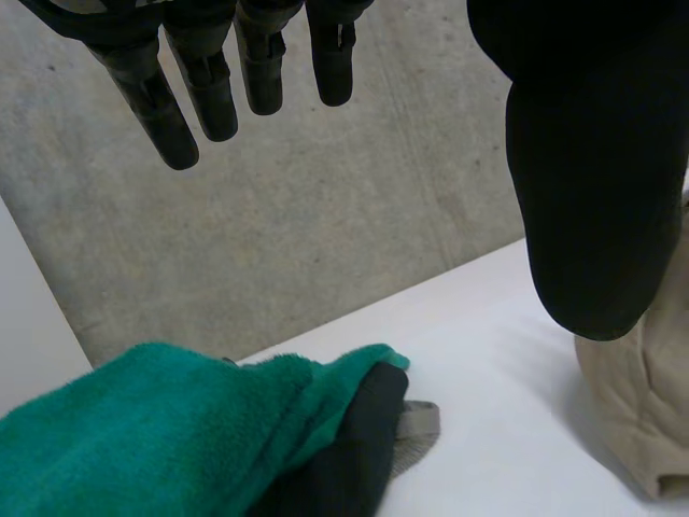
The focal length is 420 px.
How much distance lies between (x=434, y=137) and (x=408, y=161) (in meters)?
0.06

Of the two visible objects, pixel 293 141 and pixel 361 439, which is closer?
pixel 361 439

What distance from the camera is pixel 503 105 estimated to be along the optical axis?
700 millimetres

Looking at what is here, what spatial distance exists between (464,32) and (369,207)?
31.5 centimetres

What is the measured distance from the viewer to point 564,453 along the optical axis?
27.2cm

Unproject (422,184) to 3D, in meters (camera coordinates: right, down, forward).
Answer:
(0.125, -0.125, 0.685)

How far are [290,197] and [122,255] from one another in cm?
25.2

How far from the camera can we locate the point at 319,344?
0.61m

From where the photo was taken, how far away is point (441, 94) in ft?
2.20

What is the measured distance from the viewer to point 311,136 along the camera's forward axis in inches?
24.91

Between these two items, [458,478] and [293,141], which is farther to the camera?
[293,141]

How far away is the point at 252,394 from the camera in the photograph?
9.58 inches

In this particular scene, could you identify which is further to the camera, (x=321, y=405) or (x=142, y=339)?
(x=142, y=339)

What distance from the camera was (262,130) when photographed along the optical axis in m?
0.61

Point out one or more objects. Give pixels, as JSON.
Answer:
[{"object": "green cloth", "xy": [163, 430]}]

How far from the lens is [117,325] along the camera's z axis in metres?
0.61

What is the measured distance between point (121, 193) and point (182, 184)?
82mm

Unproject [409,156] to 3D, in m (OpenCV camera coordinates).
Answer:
(0.102, -0.168, 0.673)
